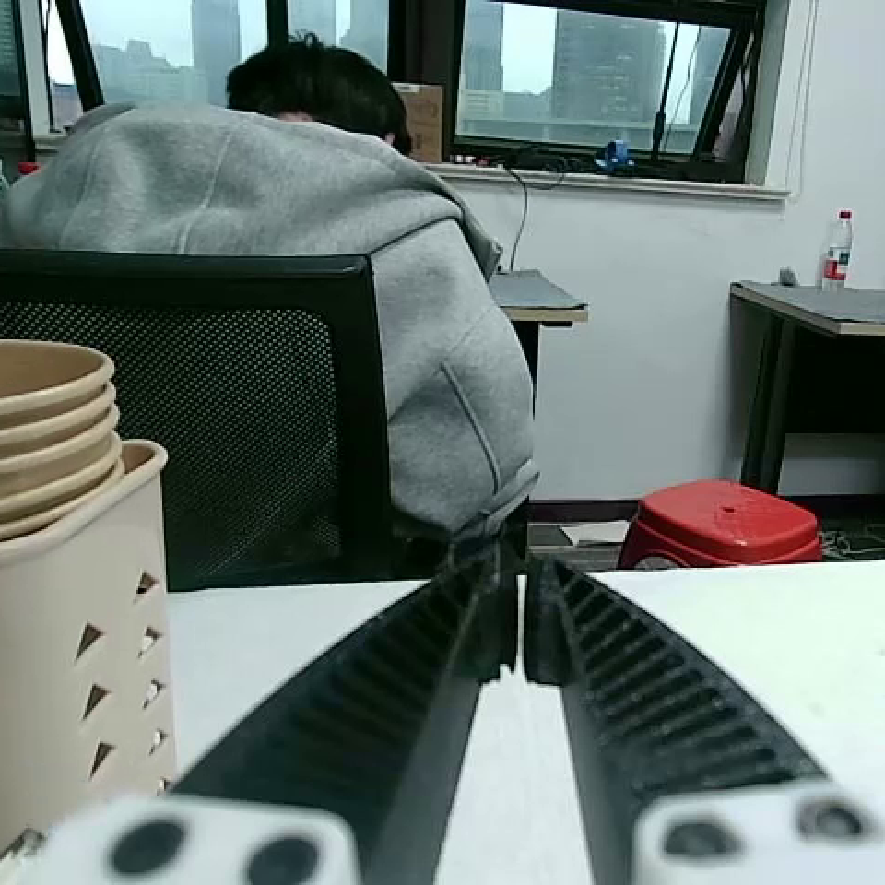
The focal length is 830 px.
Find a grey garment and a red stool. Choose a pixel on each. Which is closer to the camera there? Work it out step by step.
Grey garment: pixel (170, 179), depth ≈ 57.1 cm
Red stool: pixel (694, 524), depth ≈ 105.0 cm
Depths: 57.1 < 105.0
Answer: grey garment
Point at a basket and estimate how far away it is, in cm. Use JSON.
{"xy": [63, 603], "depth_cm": 16.8}
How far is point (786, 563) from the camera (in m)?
1.033
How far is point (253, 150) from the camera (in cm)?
58.0
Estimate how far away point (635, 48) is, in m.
1.552
